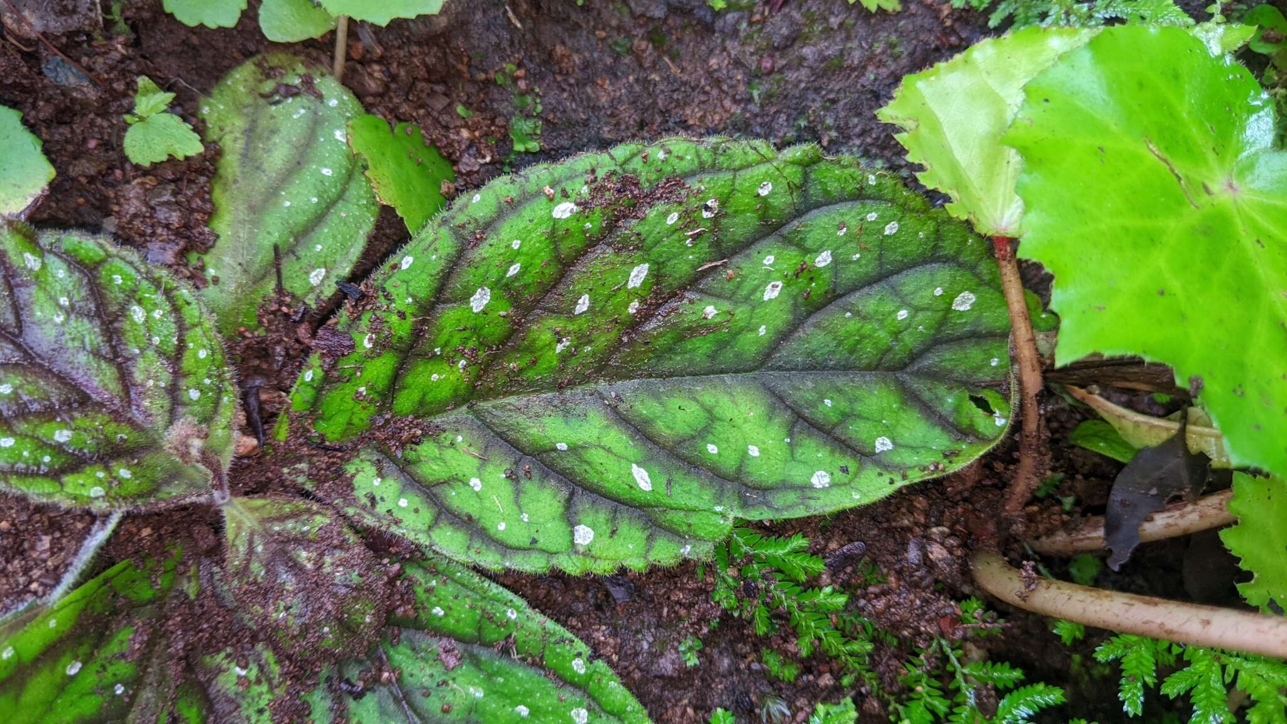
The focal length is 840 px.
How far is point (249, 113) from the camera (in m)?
0.153
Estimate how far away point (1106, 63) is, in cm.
11.9
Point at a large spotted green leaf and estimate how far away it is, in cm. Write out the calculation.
Position in the image: (658, 356)
Edges: (298, 418), (1003, 304)
Size in the image = √((1003 − 298)² + (418 − 304)²) = 714 px
Actual size ≈ 12.1 cm
Depth = focal length × actual size / size in the image = 840 × 12.1 / 714 = 14.2 cm
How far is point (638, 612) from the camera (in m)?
0.162
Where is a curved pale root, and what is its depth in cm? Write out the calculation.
Position in the image: (1148, 528)
Edges: (1032, 549), (1228, 508)
Size in the image = √((1228 − 1032)² + (549 − 508)²) = 200 px
Actual size ≈ 3.5 cm
Depth = focal length × actual size / size in the image = 840 × 3.5 / 200 = 14.7 cm
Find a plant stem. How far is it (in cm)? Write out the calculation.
Position in the image: (1026, 378)
Edges: (1010, 239), (1026, 504)
Size in the image = √((1026 − 1010)² + (504 − 239)²) = 265 px
Actual size ≈ 4.3 cm
Depth = focal length × actual size / size in the image = 840 × 4.3 / 265 = 13.6 cm
